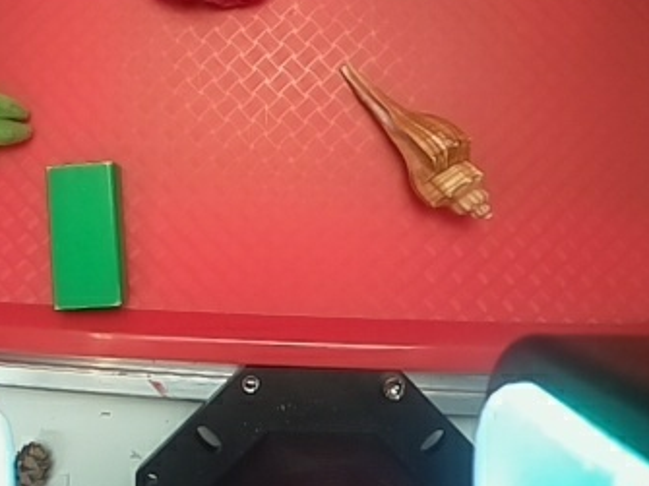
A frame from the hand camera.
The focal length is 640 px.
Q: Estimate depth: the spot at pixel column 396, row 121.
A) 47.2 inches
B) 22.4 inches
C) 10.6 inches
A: C
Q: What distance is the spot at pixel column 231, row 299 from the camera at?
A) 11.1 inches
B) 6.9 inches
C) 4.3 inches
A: A
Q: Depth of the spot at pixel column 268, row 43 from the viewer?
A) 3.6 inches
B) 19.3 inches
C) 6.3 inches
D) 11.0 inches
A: D
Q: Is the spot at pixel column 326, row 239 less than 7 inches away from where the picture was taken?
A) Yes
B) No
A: B
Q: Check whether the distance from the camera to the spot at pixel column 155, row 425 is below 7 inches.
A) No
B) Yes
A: A
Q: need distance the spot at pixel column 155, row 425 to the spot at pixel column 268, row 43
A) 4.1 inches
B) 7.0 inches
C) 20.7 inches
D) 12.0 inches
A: B
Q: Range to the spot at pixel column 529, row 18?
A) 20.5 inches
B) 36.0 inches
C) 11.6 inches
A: C
